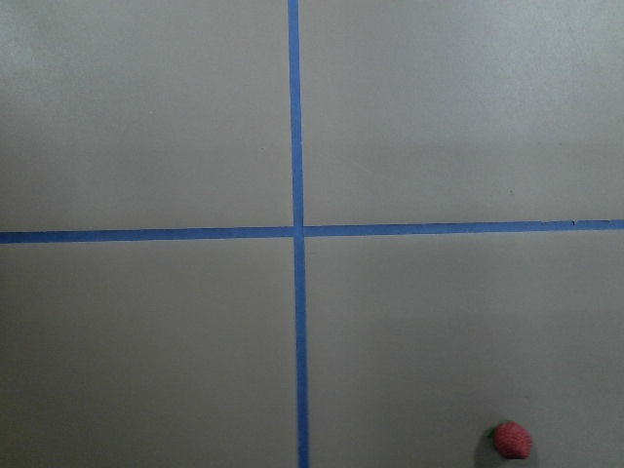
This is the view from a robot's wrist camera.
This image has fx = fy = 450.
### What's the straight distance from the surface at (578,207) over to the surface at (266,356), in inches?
Around 12.2 in.

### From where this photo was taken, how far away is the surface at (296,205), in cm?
Its depth is about 39.9 cm.

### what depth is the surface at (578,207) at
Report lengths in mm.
The depth is 412 mm.

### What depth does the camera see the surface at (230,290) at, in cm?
About 39.2 cm from the camera.

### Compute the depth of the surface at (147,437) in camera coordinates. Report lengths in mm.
Maybe 381 mm.

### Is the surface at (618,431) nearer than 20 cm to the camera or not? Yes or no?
no

